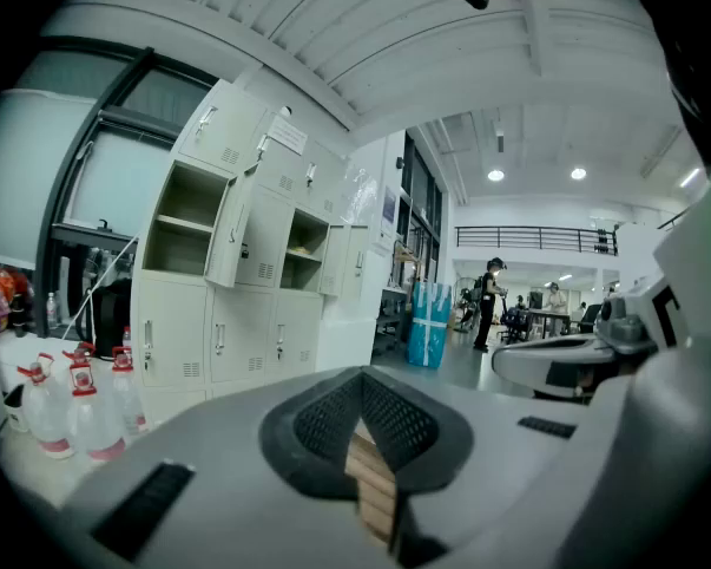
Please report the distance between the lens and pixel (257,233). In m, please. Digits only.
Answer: 0.712
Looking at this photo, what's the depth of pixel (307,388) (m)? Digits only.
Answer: 0.074
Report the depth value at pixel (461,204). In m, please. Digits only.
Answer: 5.783
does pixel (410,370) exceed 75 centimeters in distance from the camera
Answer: yes
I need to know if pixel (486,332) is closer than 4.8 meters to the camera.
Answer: yes
